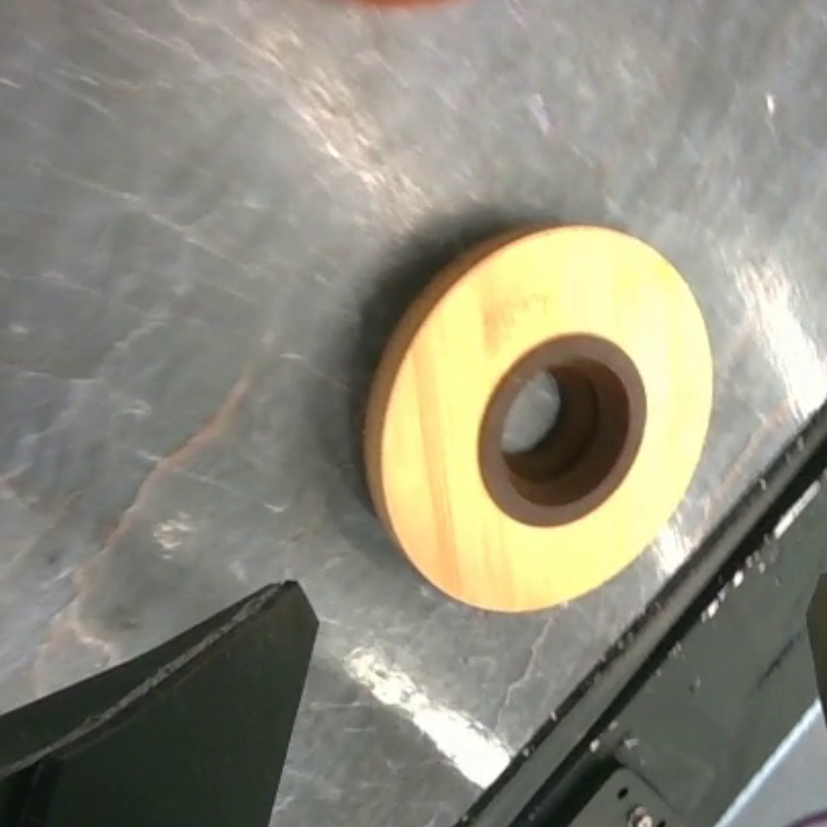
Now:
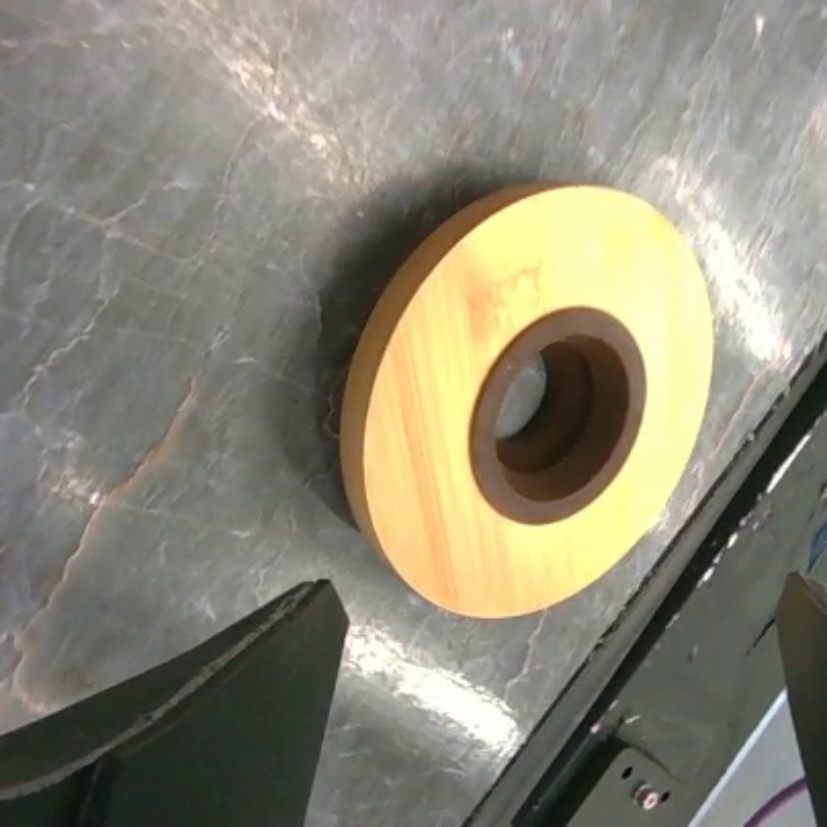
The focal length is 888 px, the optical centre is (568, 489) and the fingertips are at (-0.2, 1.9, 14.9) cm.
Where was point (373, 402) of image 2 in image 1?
[393, 399]
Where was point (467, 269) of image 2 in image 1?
[484, 290]
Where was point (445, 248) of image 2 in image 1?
[465, 270]
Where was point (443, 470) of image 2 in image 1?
[453, 467]
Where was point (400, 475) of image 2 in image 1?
[413, 468]
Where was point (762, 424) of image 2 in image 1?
[772, 472]
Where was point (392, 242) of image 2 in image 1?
[425, 268]
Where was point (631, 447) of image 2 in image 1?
[631, 464]
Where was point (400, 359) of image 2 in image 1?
[419, 363]
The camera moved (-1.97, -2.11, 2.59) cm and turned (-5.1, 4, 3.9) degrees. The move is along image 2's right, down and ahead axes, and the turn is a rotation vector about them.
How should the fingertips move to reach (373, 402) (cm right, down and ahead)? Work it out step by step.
In image 1: (393, 399)
Lens distortion: small
Corrected for the turn = (393, 399) rotated by (5.1, -4, -3.9) degrees = (316, 331)
Parallax in y = 331 - 402 = -71 px
Pixels from centre = 331 - 489 = -158 px
Depth = (focal length × move down - pixels from centre × move ahead) / parallax = (888 × (-2.11) - (-158) × 2.59) / (-71) = (-1873.68 - (-409.22)) / (-71) = -1464.46 / (-71) = 20.6 cm
Right of the camera = (x - centre x) × depth / focal length = (373 - 568) × 20.6 / 888 = -4.5 cm
Down from the camera = (y - centre y) × depth / focal length = (402 - 489) × 20.6 / 888 = -2.0 cm
From the fingertips = (right, down, depth) - fingertips = (-4.5, -2.0, 20.6) - (-0.2, 1.9, 14.9) = (-4.3, -3.9, 5.7) cm
Between the fingers? no
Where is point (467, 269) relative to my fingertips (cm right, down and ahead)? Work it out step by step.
In image 1: (484, 290)
Lens distortion: small
Corrected for the turn = (484, 290) rotated by (5.1, -4, -3.9) degrees = (401, 211)
Parallax in x = 401 - 467 = -66 px
Pixels from centre = 401 - 568 = -167 px
Depth = (focal length × move right - pixels from centre × move ahead) / parallax = (888 × (-1.97) - (-167) × 2.59) / (-66) = (-1749.36 - (-432.53)) / (-66) = -1316.83 / (-66) = 20.0 cm
Right of the camera = (x - centre x) × depth / focal length = (467 - 568) × 20.0 / 888 = -2.3 cm
Down from the camera = (y - centre y) × depth / focal length = (269 - 489) × 20.0 / 888 = -5.0 cm
From the fingertips = (right, down, depth) - fingertips = (-2.3, -5.0, 20.0) - (-0.2, 1.9, 14.9) = (-2.1, -6.9, 5.1) cm
Between the fingers? no
